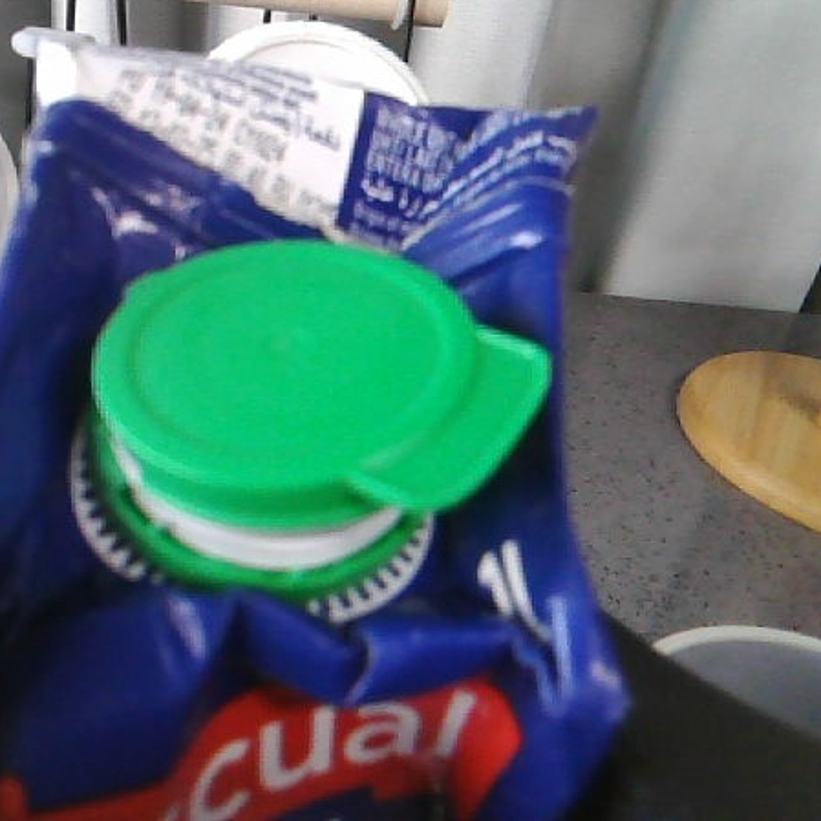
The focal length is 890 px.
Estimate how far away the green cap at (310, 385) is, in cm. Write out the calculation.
Physical size ≈ 3.3 cm
Edge pixels: (92, 385), (545, 385)
Size in pixels = 545 - 92 = 453 px
Depth = focal length × physical size / size in pixels = 890 × 3.3 / 453 = 6.5 cm
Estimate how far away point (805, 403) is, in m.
0.42
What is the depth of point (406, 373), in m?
0.07
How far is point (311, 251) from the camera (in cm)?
7.4
